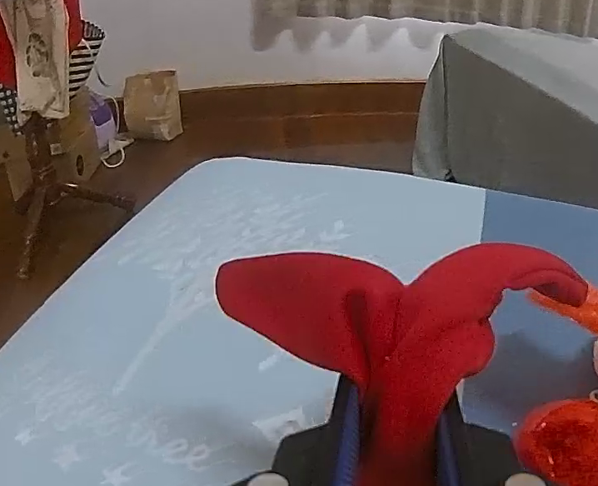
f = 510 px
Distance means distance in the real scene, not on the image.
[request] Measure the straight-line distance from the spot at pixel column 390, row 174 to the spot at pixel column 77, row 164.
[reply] 1.46 m
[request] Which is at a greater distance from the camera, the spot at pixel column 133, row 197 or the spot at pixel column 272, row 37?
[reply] The spot at pixel column 272, row 37
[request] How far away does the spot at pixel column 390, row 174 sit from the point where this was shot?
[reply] 0.45 m
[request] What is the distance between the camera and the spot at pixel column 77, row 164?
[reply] 1.62 m
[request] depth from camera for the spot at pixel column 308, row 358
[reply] 0.12 m
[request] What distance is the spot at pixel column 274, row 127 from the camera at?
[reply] 2.07 m
